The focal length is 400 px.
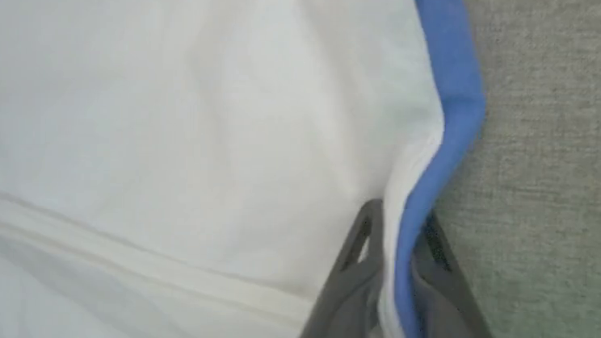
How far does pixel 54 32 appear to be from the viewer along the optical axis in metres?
0.19

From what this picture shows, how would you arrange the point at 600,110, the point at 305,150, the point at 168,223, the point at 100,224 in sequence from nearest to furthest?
the point at 600,110 → the point at 305,150 → the point at 168,223 → the point at 100,224

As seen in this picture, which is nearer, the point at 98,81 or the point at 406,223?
the point at 406,223

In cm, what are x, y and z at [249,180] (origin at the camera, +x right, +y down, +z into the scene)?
(-1.5, 0.4, 12.8)

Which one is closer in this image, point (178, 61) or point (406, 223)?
point (406, 223)

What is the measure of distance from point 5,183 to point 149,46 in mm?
96

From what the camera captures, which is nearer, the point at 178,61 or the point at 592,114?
the point at 592,114

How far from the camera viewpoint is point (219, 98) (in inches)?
5.40

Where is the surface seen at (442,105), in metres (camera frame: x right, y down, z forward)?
(0.033, -0.015, 0.088)

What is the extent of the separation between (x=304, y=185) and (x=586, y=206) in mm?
72

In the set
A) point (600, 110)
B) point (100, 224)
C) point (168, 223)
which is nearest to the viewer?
point (600, 110)

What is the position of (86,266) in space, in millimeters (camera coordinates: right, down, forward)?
(-74, 35, 155)

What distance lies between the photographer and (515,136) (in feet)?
0.27

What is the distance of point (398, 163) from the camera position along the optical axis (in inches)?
3.68

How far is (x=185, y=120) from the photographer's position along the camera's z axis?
0.15m

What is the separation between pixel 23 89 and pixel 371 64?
6.79 inches

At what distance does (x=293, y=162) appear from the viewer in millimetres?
121

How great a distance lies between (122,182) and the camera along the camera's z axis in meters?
0.16

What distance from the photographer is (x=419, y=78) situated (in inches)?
3.52

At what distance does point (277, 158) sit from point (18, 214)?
12.9 centimetres

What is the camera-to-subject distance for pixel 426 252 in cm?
7.9

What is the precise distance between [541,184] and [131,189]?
136mm

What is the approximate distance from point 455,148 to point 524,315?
40 millimetres
